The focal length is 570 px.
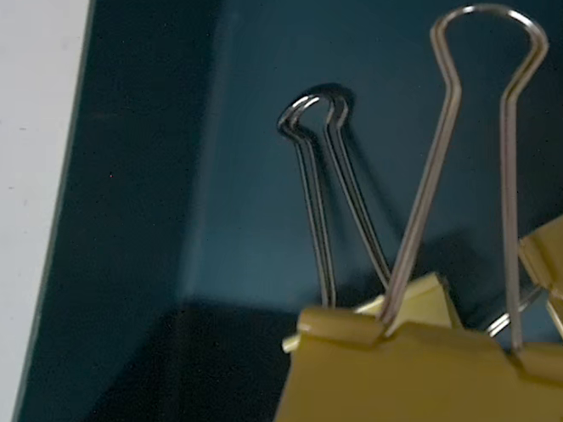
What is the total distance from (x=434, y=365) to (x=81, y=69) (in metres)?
0.11

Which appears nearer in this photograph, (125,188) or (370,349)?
(370,349)

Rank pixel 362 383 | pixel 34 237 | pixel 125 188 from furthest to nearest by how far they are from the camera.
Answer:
pixel 34 237
pixel 125 188
pixel 362 383

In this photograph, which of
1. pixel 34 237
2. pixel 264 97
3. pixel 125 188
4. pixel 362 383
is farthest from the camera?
pixel 34 237

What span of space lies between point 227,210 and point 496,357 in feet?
0.41

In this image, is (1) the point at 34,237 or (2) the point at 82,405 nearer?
(2) the point at 82,405

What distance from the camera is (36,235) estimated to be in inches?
9.28

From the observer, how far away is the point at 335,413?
9.1cm

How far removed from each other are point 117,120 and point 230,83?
49mm

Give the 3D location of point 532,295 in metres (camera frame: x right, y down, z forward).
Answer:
(0.073, 0.023, 0.158)

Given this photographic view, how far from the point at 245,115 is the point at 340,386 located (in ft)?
0.40

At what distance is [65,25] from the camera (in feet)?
0.77

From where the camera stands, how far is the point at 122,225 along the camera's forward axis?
0.17 metres

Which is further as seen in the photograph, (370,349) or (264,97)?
(264,97)

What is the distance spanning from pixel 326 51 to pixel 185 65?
44mm

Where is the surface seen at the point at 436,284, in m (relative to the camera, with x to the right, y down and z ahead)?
(0.044, 0.019, 0.159)

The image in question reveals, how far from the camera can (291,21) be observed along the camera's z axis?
19.3cm

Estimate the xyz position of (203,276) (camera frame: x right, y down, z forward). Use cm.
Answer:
(-2.3, 1.9, 20.6)

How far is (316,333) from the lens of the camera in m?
0.10

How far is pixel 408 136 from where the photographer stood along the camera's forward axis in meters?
0.18

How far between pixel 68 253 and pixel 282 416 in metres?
0.08

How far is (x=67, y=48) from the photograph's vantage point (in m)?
0.23

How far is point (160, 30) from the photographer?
0.562 ft
